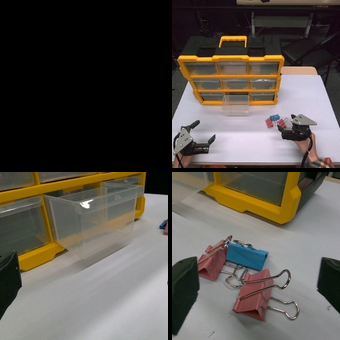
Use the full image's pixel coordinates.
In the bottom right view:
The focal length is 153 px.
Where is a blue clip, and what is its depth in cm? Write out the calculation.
Location: (247, 256)
Opposite edges: (227, 248), (265, 261)
Size in pixels = √((265 − 227)² + (261 − 248)²) = 40 px
Real size ≈ 4.2 cm
Depth = focal length × real size ÷ size in pixels = 153 × 4.2 ÷ 40 = 16.1 cm
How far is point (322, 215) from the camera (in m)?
0.242
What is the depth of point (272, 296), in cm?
14.4
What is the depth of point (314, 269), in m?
0.168
